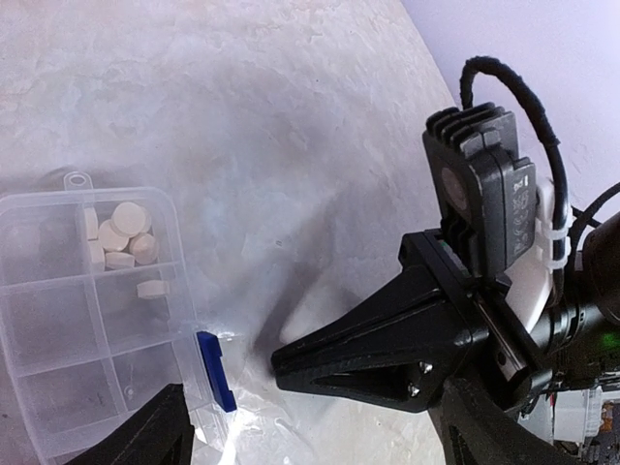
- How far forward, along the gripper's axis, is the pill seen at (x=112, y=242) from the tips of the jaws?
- Around 38 millimeters forward.
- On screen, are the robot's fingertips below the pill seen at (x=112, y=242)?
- Yes.
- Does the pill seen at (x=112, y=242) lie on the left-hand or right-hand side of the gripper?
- Left, as far as I can tell.
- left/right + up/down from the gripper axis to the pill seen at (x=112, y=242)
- You'd move 75 millimeters left and 34 millimeters up.
